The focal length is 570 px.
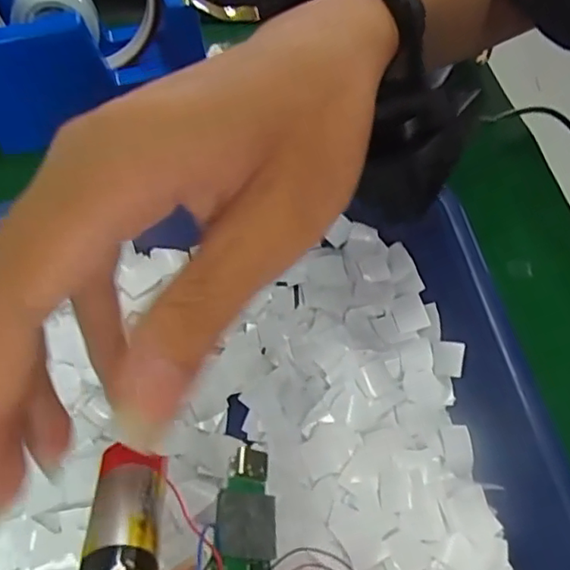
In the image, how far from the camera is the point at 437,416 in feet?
0.835

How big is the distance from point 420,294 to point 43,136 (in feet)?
0.775

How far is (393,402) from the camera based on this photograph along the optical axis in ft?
0.836

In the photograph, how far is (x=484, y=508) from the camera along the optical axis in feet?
0.761

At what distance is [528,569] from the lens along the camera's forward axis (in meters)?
0.221

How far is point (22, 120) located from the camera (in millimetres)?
321

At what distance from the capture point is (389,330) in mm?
279

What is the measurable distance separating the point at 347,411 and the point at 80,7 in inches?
9.63

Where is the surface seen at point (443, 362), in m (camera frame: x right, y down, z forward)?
(0.072, 0.035, 0.263)

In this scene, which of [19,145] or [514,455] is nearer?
[514,455]

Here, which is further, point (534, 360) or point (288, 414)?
point (534, 360)

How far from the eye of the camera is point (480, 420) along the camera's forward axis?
0.249 metres

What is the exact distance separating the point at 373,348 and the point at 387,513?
7.4cm

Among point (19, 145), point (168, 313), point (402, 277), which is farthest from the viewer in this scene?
point (19, 145)

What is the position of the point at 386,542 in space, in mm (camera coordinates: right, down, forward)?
(39, 98, 221)

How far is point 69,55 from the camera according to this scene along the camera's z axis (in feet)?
0.968

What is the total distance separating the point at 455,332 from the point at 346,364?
2.07 inches

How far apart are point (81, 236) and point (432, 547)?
0.185 m

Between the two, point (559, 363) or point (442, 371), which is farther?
point (559, 363)

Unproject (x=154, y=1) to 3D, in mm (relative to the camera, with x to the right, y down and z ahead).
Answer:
(-69, -149, 293)

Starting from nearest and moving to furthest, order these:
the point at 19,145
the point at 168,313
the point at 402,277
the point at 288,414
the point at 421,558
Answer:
the point at 168,313 → the point at 421,558 → the point at 288,414 → the point at 402,277 → the point at 19,145

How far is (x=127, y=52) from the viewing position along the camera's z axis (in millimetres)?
316

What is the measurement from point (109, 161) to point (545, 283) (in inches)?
10.16
